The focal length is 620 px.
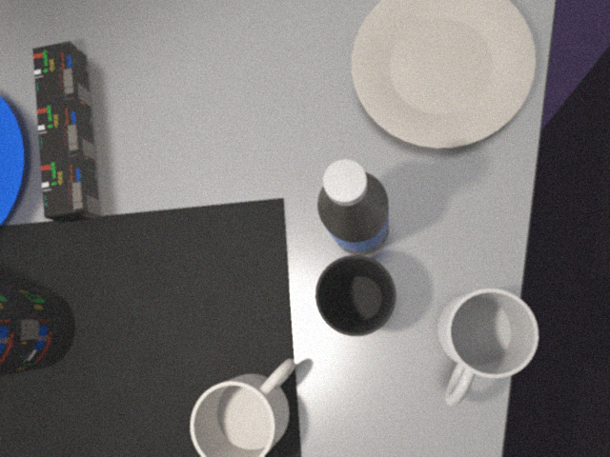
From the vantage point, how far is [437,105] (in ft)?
2.178

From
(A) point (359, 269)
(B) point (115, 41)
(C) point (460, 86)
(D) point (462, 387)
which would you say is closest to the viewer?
(D) point (462, 387)

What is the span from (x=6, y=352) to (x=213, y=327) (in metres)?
0.199

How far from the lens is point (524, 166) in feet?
2.121

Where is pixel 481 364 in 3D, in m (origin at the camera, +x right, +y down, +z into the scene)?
(0.176, 0.135, 0.621)

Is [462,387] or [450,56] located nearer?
[462,387]

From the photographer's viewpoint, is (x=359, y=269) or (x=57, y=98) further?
(x=57, y=98)

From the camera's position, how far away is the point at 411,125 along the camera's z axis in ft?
2.153

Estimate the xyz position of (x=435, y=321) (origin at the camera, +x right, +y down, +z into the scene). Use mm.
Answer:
(133, 95, 637)

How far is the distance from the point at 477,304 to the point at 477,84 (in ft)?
0.761

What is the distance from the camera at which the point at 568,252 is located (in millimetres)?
1007

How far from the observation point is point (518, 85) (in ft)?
2.113

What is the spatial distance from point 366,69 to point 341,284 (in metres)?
0.231

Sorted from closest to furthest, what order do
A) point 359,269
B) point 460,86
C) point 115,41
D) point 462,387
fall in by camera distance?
1. point 462,387
2. point 359,269
3. point 460,86
4. point 115,41

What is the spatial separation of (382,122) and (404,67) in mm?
71

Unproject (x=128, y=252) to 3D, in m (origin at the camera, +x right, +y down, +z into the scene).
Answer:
(-0.195, 0.027, 0.689)

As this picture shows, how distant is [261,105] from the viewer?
69.5 cm

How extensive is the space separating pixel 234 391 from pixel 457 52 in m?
0.430

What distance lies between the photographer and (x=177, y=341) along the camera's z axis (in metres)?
0.667

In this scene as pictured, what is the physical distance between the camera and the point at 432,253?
0.647 meters

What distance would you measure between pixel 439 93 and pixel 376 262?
21.7cm

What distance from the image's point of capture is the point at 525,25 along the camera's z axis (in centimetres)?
64.9

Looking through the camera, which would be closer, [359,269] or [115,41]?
[359,269]
